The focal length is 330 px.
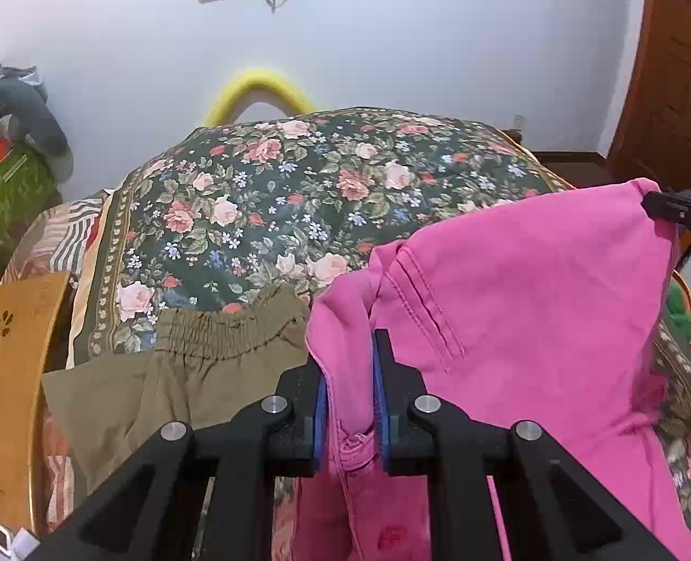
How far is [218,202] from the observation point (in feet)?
1.433

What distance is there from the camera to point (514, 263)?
5.47 inches

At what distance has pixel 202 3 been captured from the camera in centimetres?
74.5

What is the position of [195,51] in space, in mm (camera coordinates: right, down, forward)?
(-545, -805, 875)

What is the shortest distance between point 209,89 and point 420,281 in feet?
4.084

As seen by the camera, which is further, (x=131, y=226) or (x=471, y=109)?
(x=471, y=109)

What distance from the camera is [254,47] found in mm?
929

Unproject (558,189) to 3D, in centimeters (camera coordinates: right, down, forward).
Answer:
(32.0, -13.3, 40.6)

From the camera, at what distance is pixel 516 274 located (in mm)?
138

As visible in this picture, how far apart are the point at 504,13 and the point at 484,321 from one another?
5.090 feet

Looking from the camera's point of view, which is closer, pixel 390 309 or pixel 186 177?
pixel 390 309

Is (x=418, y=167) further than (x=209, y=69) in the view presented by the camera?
No

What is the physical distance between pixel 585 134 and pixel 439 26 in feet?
4.289

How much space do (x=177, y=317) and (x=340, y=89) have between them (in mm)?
1147

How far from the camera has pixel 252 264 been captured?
41.6 centimetres

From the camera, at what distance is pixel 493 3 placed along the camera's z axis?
909 millimetres

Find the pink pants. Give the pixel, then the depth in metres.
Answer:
[521, 299], 0.135 metres

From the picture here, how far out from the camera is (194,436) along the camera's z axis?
0.068m
